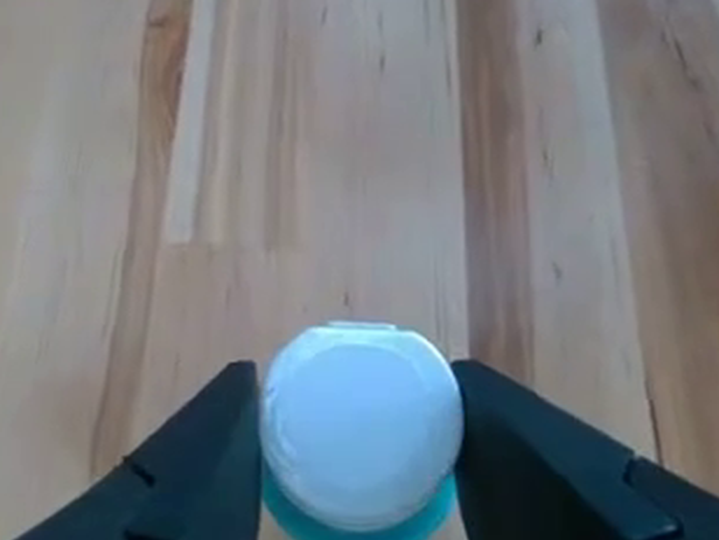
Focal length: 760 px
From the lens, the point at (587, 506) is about 2.6 in away.
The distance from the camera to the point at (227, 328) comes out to 8.2 in.
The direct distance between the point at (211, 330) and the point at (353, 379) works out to 4.6 in.
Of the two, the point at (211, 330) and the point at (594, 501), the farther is the point at (211, 330).
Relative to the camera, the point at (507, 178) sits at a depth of 8.8 in.
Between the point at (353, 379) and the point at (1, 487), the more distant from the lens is the point at (1, 487).
